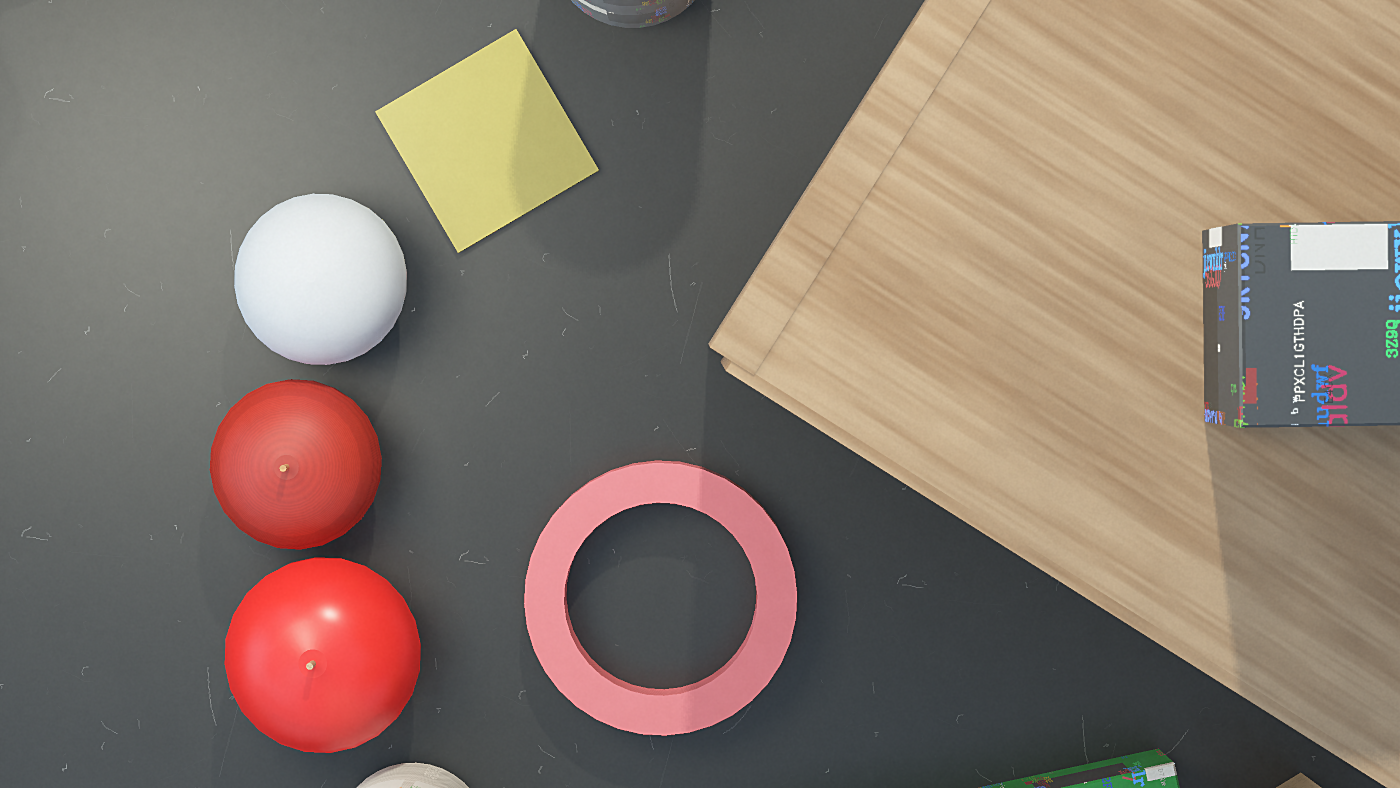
Is pixel (106, 316) less than 0.5 meters from the camera? Write 1 for yes and 0 for no.
0

Is the tile at pixel (487, 141) less than 3 meters from the camera? Write 1 for yes and 0 for no.
1

Is the ball at pixel (320, 279) less than 0.71 meters from the camera? Write 1 for yes and 0 for no.
0

Is pixel (457, 571) less than 0.6 meters from the camera? Write 1 for yes and 0 for no.
0

Is pixel (1165, 715) less than 2.2 meters from the camera? Write 1 for yes and 0 for no.
1

Is pixel (1328, 78) less than 2.4 meters from the camera? Write 1 for yes and 0 for no.
1

